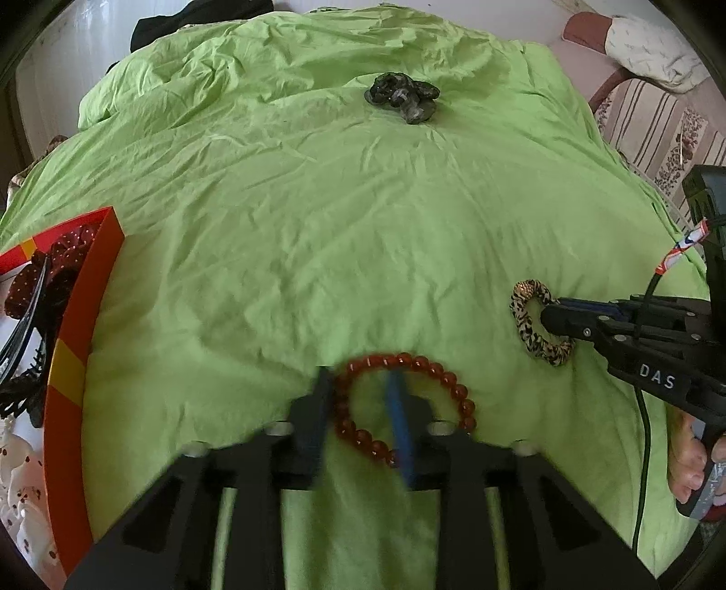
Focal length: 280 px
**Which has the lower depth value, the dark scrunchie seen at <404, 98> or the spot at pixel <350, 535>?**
The spot at pixel <350, 535> is nearer.

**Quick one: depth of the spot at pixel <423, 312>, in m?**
It's about 0.139 meters away.

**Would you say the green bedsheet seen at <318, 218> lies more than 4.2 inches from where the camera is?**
Yep.

